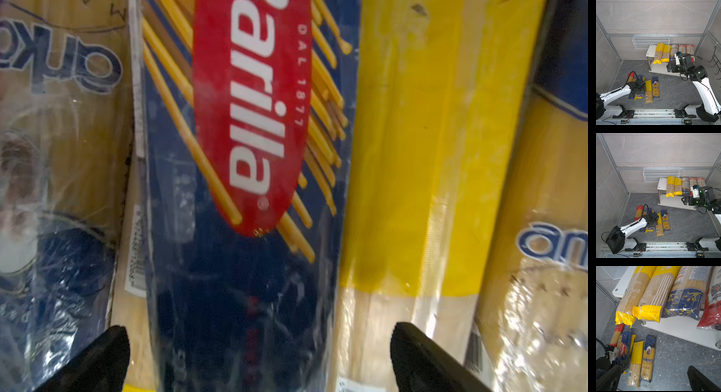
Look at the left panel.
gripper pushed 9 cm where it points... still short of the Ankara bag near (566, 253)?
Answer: No
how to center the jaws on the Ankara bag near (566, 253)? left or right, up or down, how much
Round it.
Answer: Right 15 cm / up 0 cm
